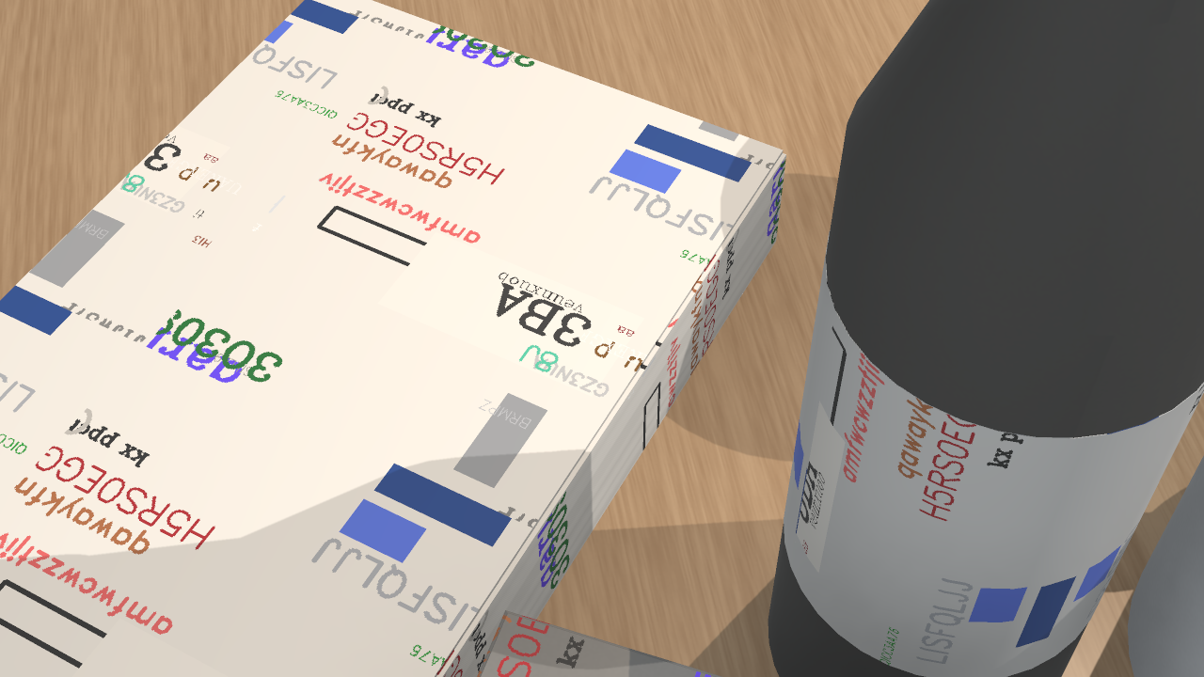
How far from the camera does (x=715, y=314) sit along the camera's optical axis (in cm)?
36.6

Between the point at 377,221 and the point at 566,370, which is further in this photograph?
the point at 377,221

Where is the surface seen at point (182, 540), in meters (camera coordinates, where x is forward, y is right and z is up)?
(0.303, -0.082, -0.039)

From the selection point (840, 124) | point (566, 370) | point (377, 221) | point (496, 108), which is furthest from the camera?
point (840, 124)

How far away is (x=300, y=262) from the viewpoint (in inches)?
13.69

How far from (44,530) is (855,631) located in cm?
15.7

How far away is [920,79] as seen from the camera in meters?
0.199

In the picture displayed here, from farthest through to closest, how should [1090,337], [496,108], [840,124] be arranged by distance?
[840,124]
[496,108]
[1090,337]

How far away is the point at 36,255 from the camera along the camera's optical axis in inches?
15.44

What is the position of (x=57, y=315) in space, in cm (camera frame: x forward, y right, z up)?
(33.9, -11.8, 0.5)

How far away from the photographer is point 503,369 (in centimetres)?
32.9

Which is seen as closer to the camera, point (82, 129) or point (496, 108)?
point (496, 108)

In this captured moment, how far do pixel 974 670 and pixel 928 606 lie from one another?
2.3cm

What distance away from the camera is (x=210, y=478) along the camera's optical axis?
0.312 metres

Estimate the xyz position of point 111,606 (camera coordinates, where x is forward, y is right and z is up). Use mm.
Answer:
(295, -93, -51)

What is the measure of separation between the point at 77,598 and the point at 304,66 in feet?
0.497

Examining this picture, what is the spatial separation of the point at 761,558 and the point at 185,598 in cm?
12.0

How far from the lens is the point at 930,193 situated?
0.199m

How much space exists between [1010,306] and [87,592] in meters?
0.187

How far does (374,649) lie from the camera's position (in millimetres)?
289

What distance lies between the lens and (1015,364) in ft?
0.673

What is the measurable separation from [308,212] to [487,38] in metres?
0.108

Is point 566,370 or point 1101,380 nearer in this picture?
point 1101,380
